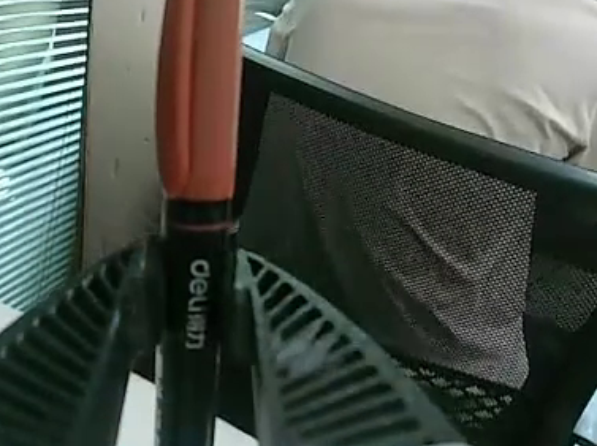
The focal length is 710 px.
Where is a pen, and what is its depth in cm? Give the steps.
Position in the image: (198, 51)
Edge pixels: (164, 227), (234, 230)
Span in the image = √((234 − 164)² + (230 − 227)²) = 70 px
True span ≈ 1.3 cm
Depth = focal length × true span ÷ span in the image = 710 × 1.3 ÷ 70 = 13.2 cm
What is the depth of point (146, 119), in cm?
128.9
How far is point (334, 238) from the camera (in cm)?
77.5
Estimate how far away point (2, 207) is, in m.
1.226
